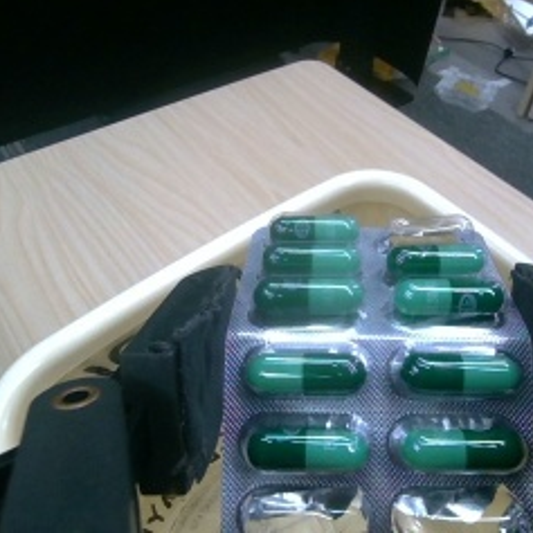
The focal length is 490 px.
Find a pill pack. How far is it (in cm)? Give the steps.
Position in the image: (378, 417)
Endpoints: (227, 373), (532, 371)
Span in the image = sqrt((532 - 227)^2 + (373 - 371)^2) = 305 px
Real span ≈ 4.9 cm
Depth = focal length * real span / span in the image = 490 * 4.9 / 305 = 7.9 cm
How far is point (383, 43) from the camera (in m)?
1.461
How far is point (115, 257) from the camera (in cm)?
34.3
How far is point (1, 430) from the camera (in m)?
0.119
